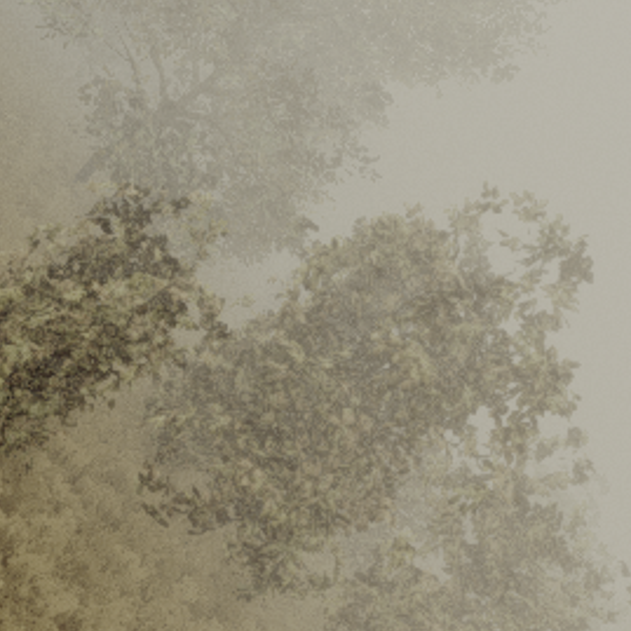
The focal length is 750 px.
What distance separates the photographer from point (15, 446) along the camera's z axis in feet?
28.7

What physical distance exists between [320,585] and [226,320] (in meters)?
19.5

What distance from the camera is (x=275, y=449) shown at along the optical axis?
35.0 ft

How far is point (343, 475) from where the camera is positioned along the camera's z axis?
33.8 ft

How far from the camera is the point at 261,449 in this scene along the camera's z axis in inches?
421

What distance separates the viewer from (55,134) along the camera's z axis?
84.0 ft

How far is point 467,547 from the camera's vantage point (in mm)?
13018

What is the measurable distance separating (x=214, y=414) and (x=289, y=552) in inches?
99.6

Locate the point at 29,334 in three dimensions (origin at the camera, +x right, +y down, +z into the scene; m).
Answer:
(-3.03, 0.20, 7.86)

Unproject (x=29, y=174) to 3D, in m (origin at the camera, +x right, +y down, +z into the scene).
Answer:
(-7.45, -3.65, 19.35)

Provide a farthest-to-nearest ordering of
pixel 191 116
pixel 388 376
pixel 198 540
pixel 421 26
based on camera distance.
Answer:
pixel 191 116 > pixel 421 26 > pixel 198 540 > pixel 388 376

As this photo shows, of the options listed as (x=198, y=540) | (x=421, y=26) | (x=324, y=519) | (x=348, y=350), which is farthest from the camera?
(x=421, y=26)

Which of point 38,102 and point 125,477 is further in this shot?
point 38,102

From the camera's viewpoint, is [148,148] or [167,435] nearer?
[167,435]

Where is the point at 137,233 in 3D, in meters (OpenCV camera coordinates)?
(-2.21, -1.01, 9.22)

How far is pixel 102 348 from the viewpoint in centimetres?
801

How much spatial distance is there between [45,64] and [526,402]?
114 feet

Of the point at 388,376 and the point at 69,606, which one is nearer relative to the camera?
the point at 69,606

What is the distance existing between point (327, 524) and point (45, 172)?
1403cm

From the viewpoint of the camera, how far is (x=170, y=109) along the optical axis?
2113 cm

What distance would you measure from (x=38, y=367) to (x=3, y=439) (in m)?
0.87

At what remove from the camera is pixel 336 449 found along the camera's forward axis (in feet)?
33.7

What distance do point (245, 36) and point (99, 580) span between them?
16.7 m
